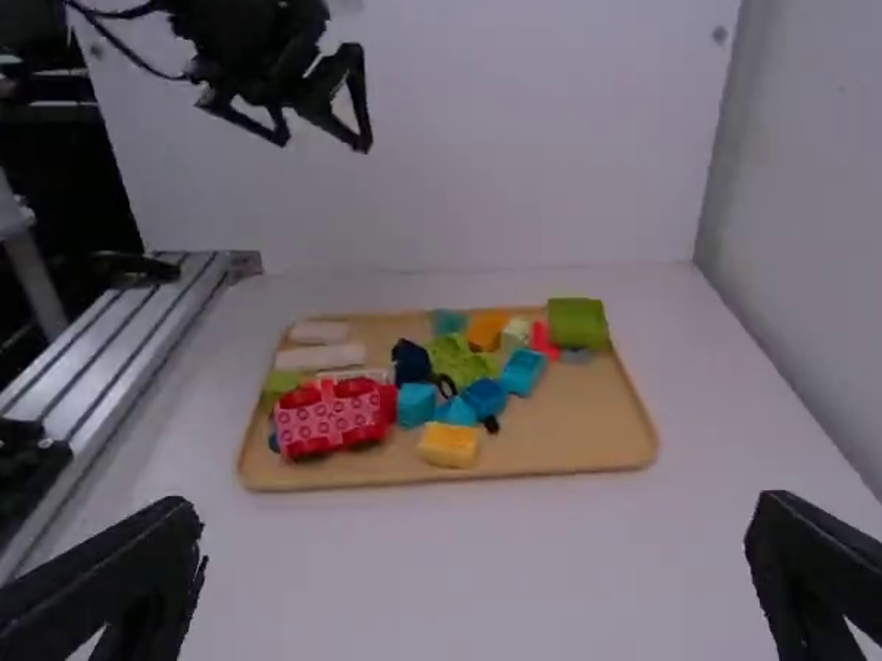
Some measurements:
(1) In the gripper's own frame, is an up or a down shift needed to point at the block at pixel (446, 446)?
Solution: Down.
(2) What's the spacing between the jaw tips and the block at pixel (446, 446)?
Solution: Roughly 41.4 cm.
